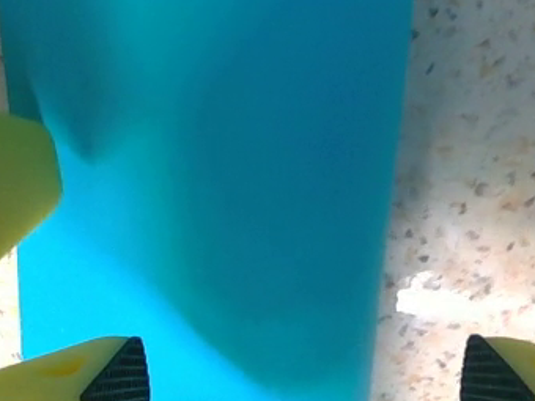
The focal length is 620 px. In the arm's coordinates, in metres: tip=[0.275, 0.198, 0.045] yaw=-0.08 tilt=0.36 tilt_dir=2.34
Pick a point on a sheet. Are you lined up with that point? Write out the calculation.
Sheet: pixel (216, 38)
Spot straight below the gripper: (350, 274)
Offset right in the image ~ -0.026 m
Offset up in the image ~ 0.047 m
Image right, in the arm's axes = (cos(yaw), sin(yaw)) = (cos(-0.08), sin(-0.08)) = (0.997, -0.080)
Image up, in the arm's axes = (-sin(yaw), cos(yaw)) = (0.080, 0.997)
Move = offset right * image right + offset up * image up = -0.026 * (0.997, -0.080) + 0.047 * (0.080, 0.997) = (-0.022, 0.049) m
Goal = tip + move = (0.275, 0.198) + (-0.022, 0.049) = (0.253, 0.247) m
Length of the move = sqrt((-0.022)**2 + 0.049**2) = 0.054 m
Lined up (within 0.02 m)? 0.054 >= 0.02, so no
